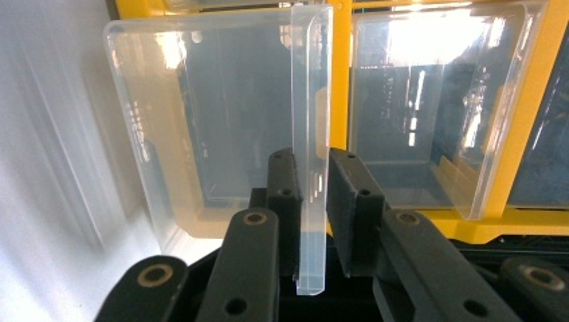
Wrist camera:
Q1. please estimate depth for the point at (153, 277)
A1. 0.058 meters.

Q2. Let me know the depth of the point at (24, 228).
A2. 0.106 meters.

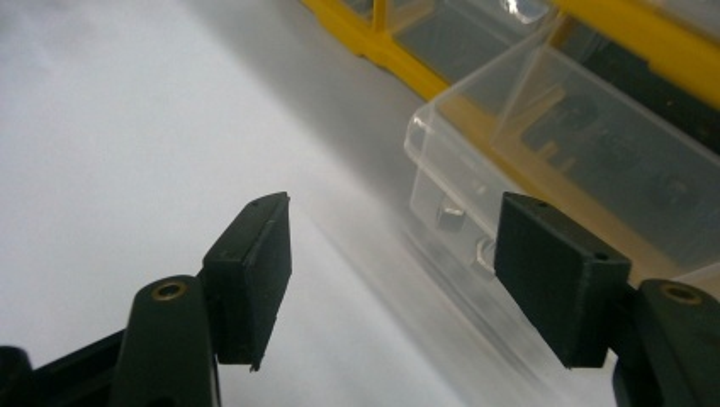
Q3. please estimate depth for the point at (384, 48)
A3. 0.269 meters.

Q4. Let me know the depth of the point at (177, 217).
A4. 0.228 meters.

